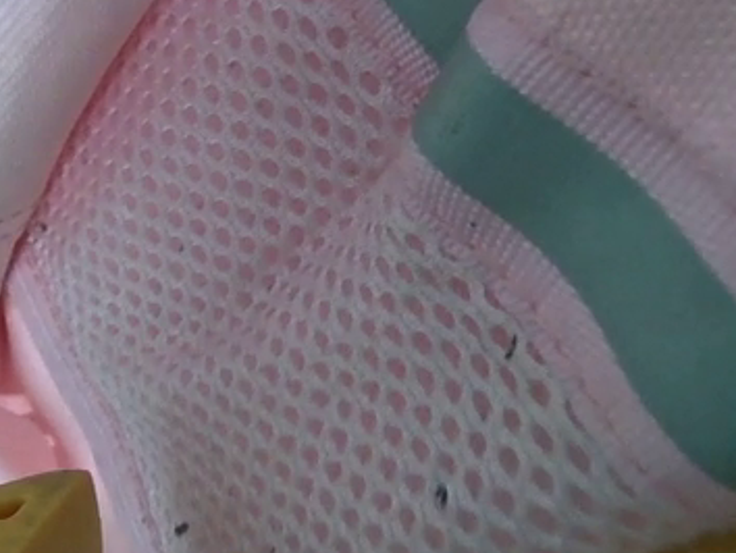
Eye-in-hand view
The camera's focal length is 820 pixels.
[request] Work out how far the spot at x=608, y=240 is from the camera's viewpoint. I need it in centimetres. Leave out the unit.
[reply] 6
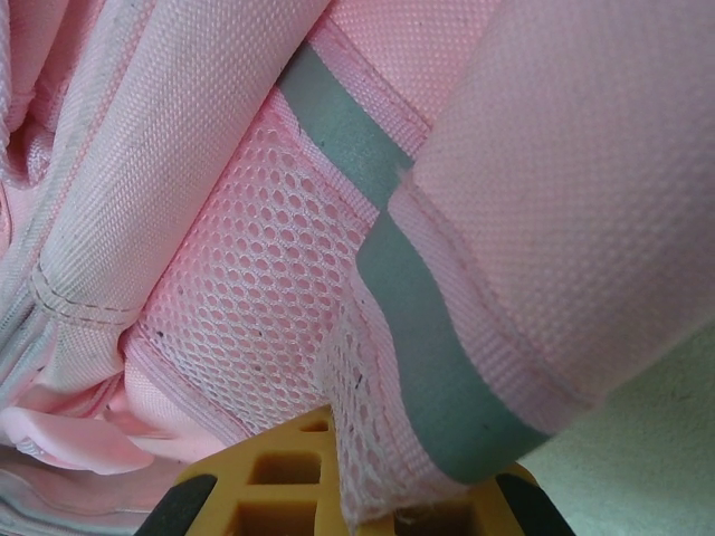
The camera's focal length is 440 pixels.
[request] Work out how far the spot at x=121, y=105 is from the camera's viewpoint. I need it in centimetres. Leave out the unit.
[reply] 8
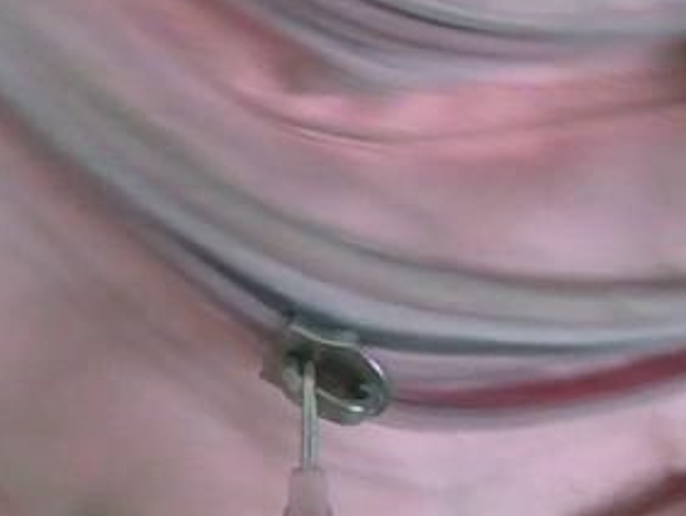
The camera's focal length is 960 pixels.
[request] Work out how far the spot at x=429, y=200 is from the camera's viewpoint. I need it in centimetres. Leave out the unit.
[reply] 11
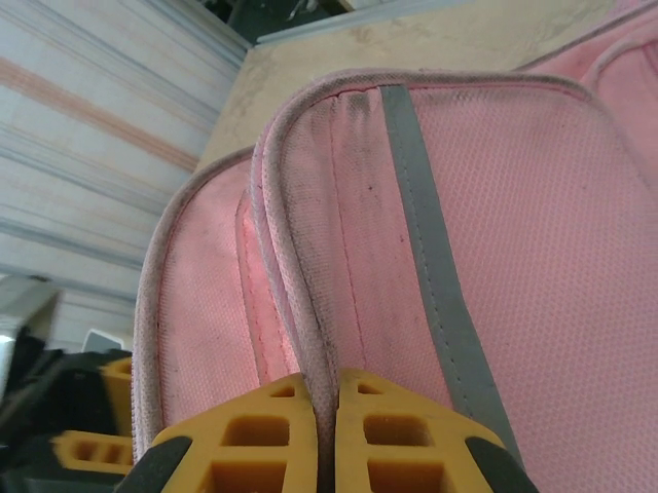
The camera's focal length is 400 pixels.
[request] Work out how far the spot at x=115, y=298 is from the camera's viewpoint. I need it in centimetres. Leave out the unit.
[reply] 75
